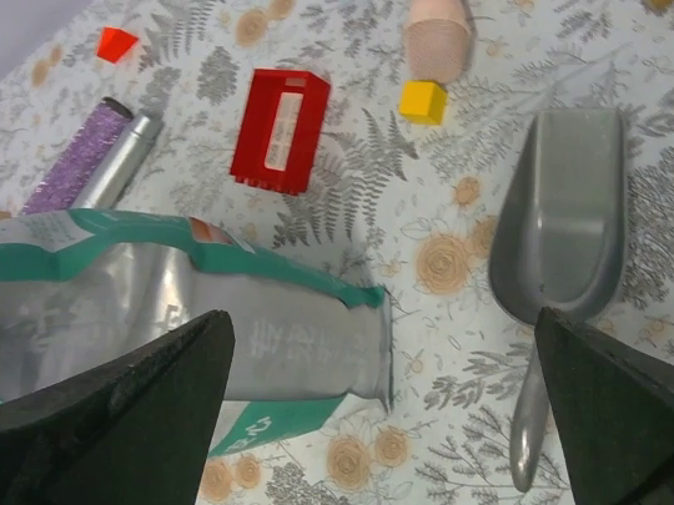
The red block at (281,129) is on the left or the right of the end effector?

It's left for the red block at (281,129).

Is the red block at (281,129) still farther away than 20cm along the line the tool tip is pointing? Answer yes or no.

Yes

